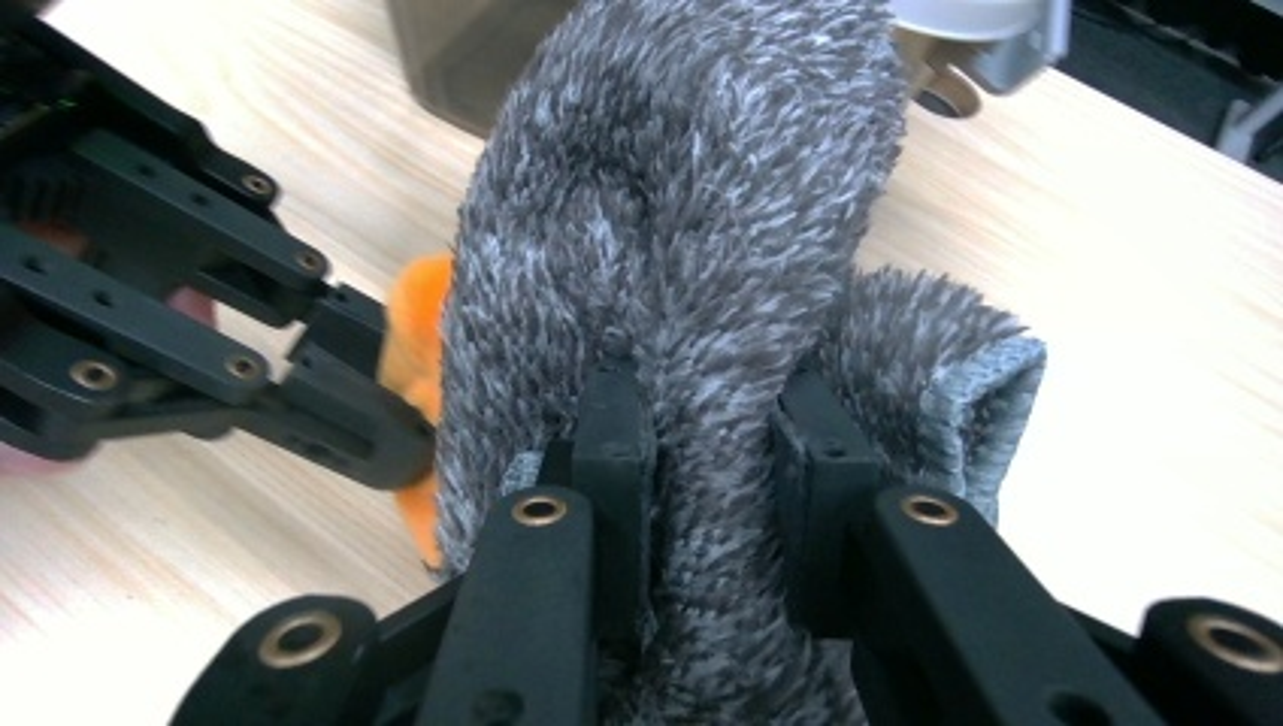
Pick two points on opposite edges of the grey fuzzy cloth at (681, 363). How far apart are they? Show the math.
Actual size ~ 8.7 cm
Edges: (446, 363), (1045, 363)
Size in the image = 1045 - 446 = 599 px
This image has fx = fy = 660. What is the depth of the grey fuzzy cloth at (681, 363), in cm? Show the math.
Distance = focal length * actual size / size in the image = 660 * 8.7 / 599 = 9.6 cm
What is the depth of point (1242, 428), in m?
0.289
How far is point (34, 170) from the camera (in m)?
0.119
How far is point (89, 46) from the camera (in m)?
0.279
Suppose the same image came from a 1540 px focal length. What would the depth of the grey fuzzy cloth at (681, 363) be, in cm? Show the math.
Distance = focal length * actual size / size in the image = 1540 * 8.7 / 599 = 22.4 cm
